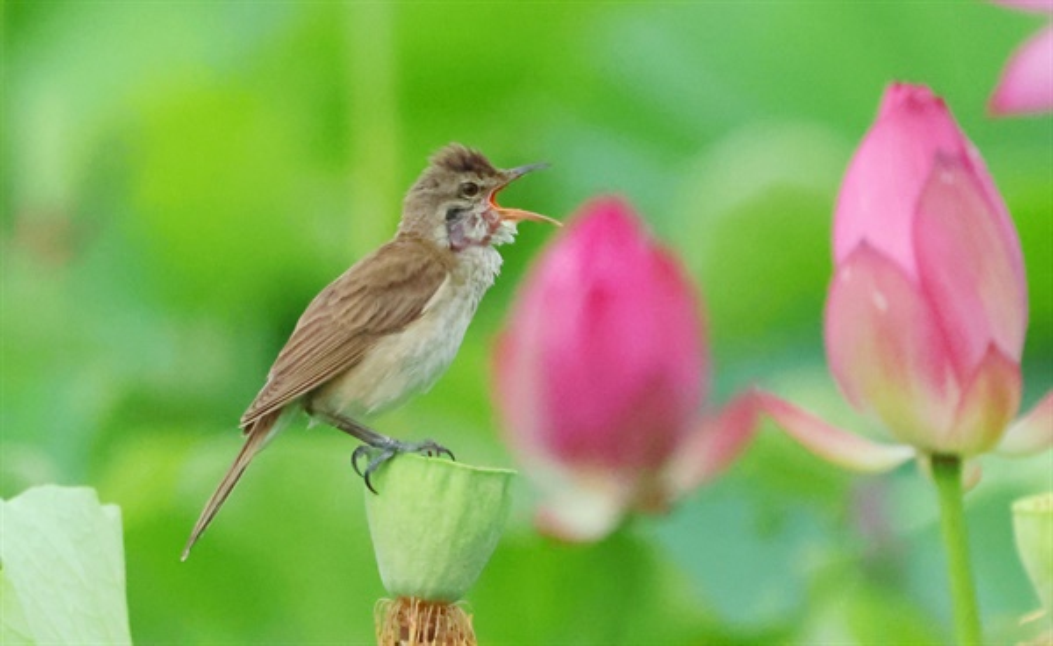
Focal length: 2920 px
How far off is the blurred pink flower at [922, 299] from the green lotus seed pod at [436, 523]? [centimeters] A rough figure will do. Digits only.
17
Give an estimate of the distance between the brown bird at [390, 316] and point [943, 325]. [centimeters] A rough figure will do. Digits only.
27
Let me check the distance from point [386, 545] to point [967, 313]. [centimeters] A rough figure will do. Digits only.
19
Please report the distance between the lens and the brown bird at [390, 316]. [centimeters] A rough figure will do. Digits only.
109
What's the range from the camera to the green lotus seed pod at [436, 523]? [centimeters] A rough figure will do. Digits only.
87
In this picture, how far from the camera is the blurred pink flower at [922, 299]? [centimeters] A rough figure will do. Digits only.
90
